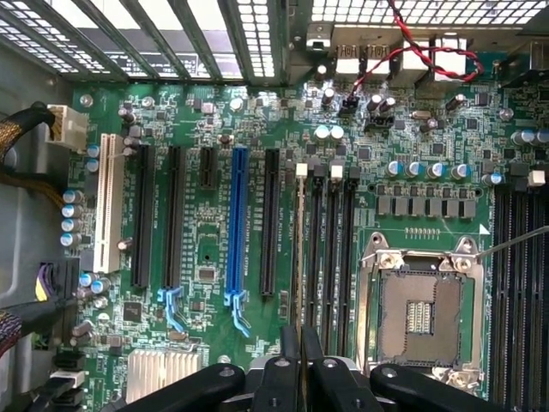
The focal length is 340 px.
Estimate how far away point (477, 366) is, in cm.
20.7
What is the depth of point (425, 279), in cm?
21.0
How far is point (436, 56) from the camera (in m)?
0.184
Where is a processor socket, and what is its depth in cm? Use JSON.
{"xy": [420, 309], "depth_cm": 20.9}
